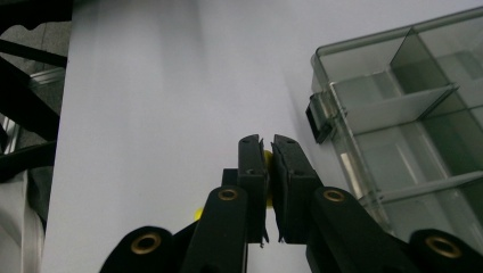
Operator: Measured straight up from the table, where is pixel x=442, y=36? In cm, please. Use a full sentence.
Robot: Measured up from the table, pixel x=442, y=36 is at 2.7 centimetres.
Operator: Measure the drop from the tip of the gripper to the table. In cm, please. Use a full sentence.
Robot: The fingertips are 6.8 centimetres off the table.
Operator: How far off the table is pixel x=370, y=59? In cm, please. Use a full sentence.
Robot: Relative to the table, the height of pixel x=370, y=59 is 2.1 centimetres.
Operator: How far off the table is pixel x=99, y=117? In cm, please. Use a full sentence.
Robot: Measured up from the table, pixel x=99, y=117 is at 0.0 centimetres.
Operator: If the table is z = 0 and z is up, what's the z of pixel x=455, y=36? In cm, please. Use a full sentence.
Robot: Measured up from the table, pixel x=455, y=36 is at 2.2 centimetres.
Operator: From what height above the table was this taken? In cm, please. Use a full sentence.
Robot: The lens's height over the table is 17.4 centimetres.
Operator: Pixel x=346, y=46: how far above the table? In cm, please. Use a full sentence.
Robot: Relative to the table, the height of pixel x=346, y=46 is 4.1 centimetres.
